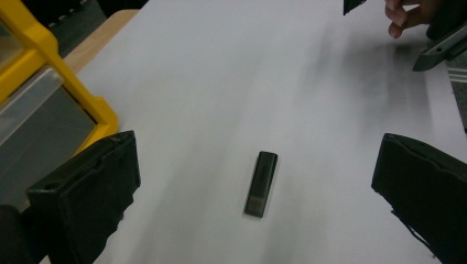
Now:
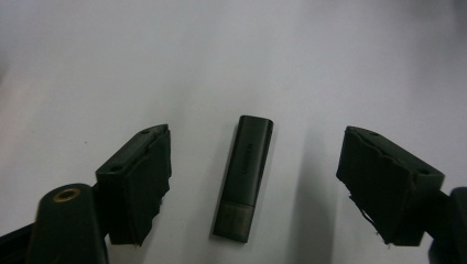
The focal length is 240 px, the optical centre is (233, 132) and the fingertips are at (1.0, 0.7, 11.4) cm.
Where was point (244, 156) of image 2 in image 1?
[261, 172]
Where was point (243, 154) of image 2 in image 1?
[261, 171]
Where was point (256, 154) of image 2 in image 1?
[268, 171]
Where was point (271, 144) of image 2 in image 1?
[277, 167]
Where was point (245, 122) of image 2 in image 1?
[262, 155]
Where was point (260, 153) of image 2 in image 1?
[270, 171]
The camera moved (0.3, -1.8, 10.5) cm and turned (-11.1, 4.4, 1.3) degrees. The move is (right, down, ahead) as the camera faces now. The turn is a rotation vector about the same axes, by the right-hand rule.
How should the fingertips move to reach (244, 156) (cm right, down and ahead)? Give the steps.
In image 1: (261, 172)
Lens distortion: small
Corrected for the turn = (261, 172) rotated by (11.1, -4.4, -1.3) degrees = (243, 125)
Disparity in y = 125 − 156 = -31 px
Pixels from centre = 125 − 132 = -7 px
Depth = (focal length × move down − pixels from centre × move ahead) / disparity = (240 × (-1.8) − (-7) × 10.5) / (-31) = (-432 − (-73.5)) / (-31) = -358.5 / (-31) = 11.6 cm
Right of the camera = (x − centre x) × depth / focal length = (244 − 233) × 11.6 / 240 = 0.5 cm
Down from the camera = (y − centre y) × depth / focal length = (156 − 132) × 11.6 / 240 = 1.2 cm
From the fingertips = (right, down, depth) − fingertips = (0.5, 1.2, 11.6) − (1.0, 0.7, 11.4) = (-0.5, 0.5, 0.2) cm
If I closed now, would that point be between the fingertips? yes
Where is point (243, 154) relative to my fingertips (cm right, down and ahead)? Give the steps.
In image 1: (261, 171)
Lens distortion: small
Corrected for the turn = (261, 171) rotated by (11.1, -4.4, -1.3) degrees = (243, 124)
Disparity in y = 124 − 154 = -30 px
Pixels from centre = 124 − 132 = -8 px
Depth = (focal length × move down − pixels from centre × move ahead) / disparity = (240 × (-1.8) − (-8) × 10.5) / (-30) = (-432 − (-84)) / (-30) = -348 / (-30) = 11.6 cm
Right of the camera = (x − centre x) × depth / focal length = (243 − 233) × 11.6 / 240 = 0.5 cm
Down from the camera = (y − centre y) × depth / focal length = (154 − 132) × 11.6 / 240 = 1.1 cm
From the fingertips = (right, down, depth) − fingertips = (0.5, 1.1, 11.6) − (1.0, 0.7, 11.4) = (-0.5, 0.4, 0.2) cm
If I closed now, would that point be between the fingertips? yes
